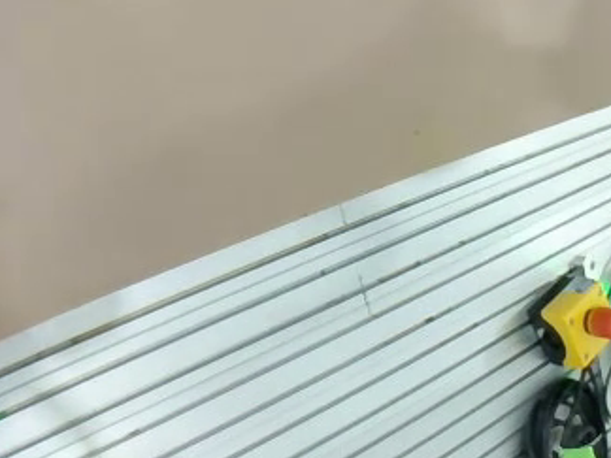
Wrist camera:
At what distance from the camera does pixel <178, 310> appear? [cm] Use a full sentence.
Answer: The camera is separated from pixel <178, 310> by 55.5 centimetres.
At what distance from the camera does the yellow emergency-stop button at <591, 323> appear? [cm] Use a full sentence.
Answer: The camera is separated from the yellow emergency-stop button at <591, 323> by 69.5 centimetres.
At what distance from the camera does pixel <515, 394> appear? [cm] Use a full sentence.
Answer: The camera is separated from pixel <515, 394> by 74.3 centimetres.
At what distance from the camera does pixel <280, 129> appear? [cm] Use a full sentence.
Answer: The camera is separated from pixel <280, 129> by 44.0 centimetres.
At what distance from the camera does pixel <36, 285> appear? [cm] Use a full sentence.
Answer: The camera is separated from pixel <36, 285> by 37.1 centimetres.
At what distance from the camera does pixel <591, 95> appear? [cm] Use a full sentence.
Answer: The camera is separated from pixel <591, 95> by 58.5 centimetres.
